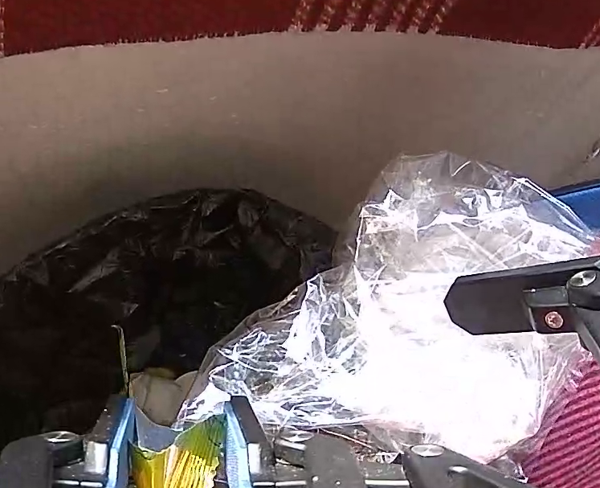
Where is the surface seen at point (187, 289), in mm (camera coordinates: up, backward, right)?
(-27, -362, -69)

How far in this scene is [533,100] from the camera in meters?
0.468

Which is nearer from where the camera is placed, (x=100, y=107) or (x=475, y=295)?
(x=475, y=295)

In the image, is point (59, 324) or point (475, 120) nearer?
point (59, 324)

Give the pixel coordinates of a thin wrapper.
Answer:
[177,482]

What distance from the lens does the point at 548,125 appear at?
51.9cm

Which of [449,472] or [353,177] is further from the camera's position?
[353,177]

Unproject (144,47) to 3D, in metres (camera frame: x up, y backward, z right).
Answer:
(0.103, -0.294, -0.078)

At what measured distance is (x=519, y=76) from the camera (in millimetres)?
425

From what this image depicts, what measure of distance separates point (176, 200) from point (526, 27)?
0.733 ft

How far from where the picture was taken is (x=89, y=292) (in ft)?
1.057

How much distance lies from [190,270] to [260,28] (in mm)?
158

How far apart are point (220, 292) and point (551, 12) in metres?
0.264

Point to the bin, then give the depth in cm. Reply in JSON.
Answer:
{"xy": [108, 273], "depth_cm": 32.3}

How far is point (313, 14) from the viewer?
25.1cm

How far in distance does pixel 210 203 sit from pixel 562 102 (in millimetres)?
335

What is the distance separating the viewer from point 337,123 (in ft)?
1.394

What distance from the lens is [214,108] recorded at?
364 mm

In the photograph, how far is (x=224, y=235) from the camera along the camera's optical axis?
0.345 meters
